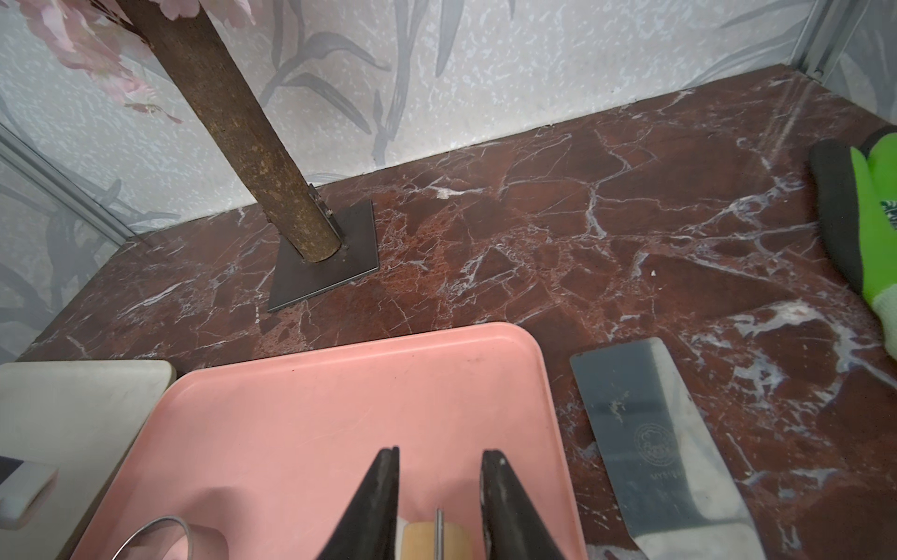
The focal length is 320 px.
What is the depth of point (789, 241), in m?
0.255
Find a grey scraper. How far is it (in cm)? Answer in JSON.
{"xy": [686, 518], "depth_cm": 17.1}
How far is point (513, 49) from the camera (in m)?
0.429
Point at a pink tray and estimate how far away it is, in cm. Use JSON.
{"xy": [259, 440], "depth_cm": 27.4}
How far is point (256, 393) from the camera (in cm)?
30.7
